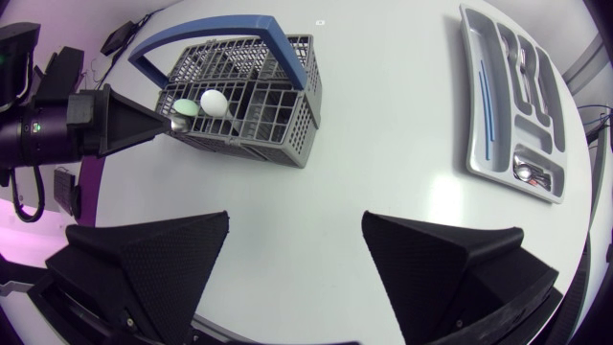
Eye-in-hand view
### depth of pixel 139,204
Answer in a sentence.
Seen from the camera, pixel 139,204 lies at a depth of 38.9 cm.

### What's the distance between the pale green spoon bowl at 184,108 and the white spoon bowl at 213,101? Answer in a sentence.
Taking depth into account, the pale green spoon bowl at 184,108 and the white spoon bowl at 213,101 are 4.6 cm apart.

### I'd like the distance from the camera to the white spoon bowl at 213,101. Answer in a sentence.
The estimated depth of the white spoon bowl at 213,101 from the camera is 21.5 cm.

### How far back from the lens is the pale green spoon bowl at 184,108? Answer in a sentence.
The estimated depth of the pale green spoon bowl at 184,108 from the camera is 22.9 cm.

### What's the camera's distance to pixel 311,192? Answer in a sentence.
The camera is separated from pixel 311,192 by 31.1 cm.

